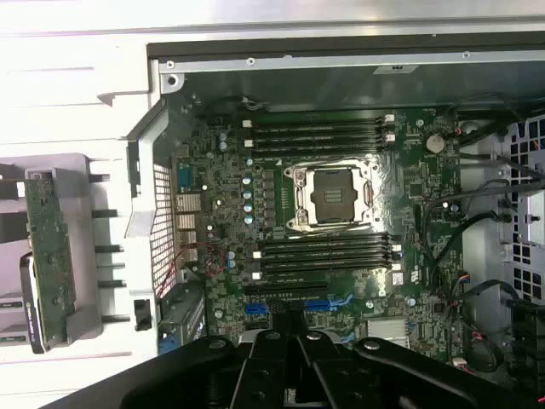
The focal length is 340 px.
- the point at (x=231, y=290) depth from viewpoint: 361 mm.
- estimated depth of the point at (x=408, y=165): 363 mm.
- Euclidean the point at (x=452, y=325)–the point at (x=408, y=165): 184 mm.
